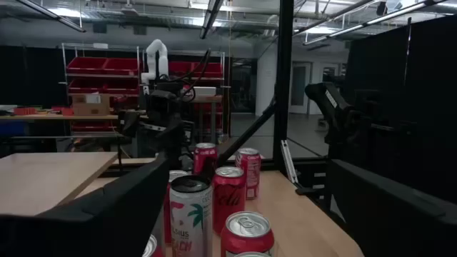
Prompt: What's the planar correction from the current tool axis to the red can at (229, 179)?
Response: 0.5 in left, then 6.9 in down

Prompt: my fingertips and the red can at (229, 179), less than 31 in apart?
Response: yes

